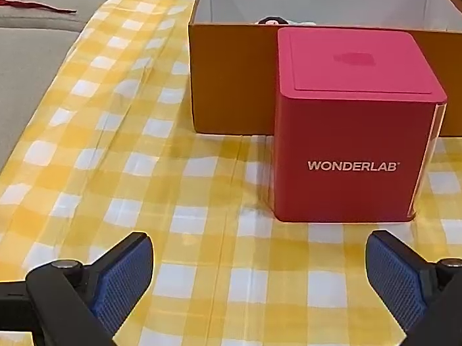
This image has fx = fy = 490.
Can I get the width of the red cube box at <360, 104>?
Options: 11.8 cm | 25.6 cm
11.8 cm
Is the orange box at <232, 48> or the red cube box at <360, 104> the nearer one?
Options: the orange box | the red cube box
the red cube box
how far the red cube box at <360, 104> from the orange box at <232, 48>
Options: 31.6 cm | 15.0 cm
15.0 cm
